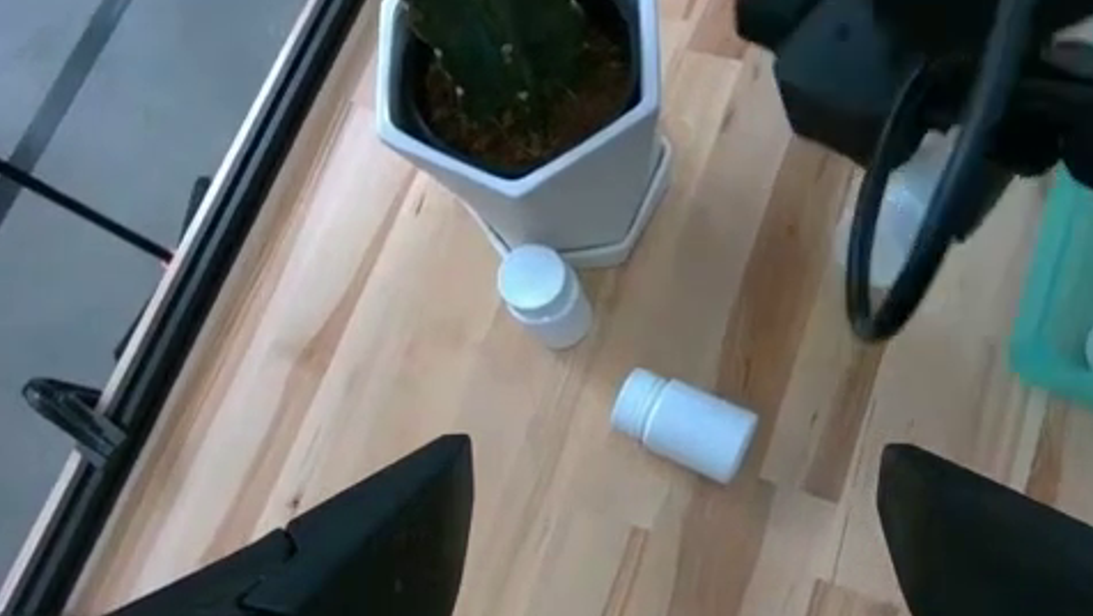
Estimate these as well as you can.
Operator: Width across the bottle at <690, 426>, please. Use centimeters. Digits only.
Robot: 3.8
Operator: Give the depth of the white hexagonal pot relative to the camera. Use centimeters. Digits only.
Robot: 36.6
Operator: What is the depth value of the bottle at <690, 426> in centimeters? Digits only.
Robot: 38.2
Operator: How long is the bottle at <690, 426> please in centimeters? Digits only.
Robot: 7.1
